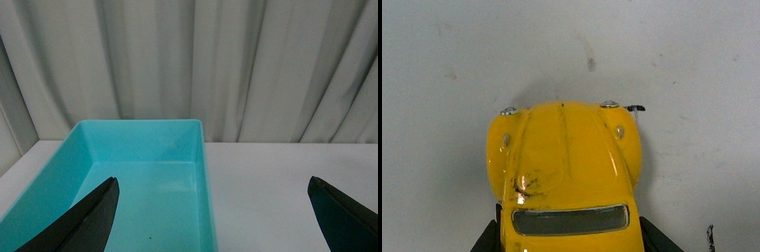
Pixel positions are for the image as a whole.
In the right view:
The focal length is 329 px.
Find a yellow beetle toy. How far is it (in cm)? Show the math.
Location: (568, 225)
Edges: (500, 231), (639, 221)
Apparent span = √((639 - 500)² + (231 - 221)²) = 139 px
True span ≈ 3.4 cm
Distance from the camera = focal length × true span / apparent span = 329 × 3.4 / 139 = 8.0 cm
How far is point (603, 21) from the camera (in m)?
0.13
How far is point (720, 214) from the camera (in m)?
0.11
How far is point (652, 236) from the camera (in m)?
0.09
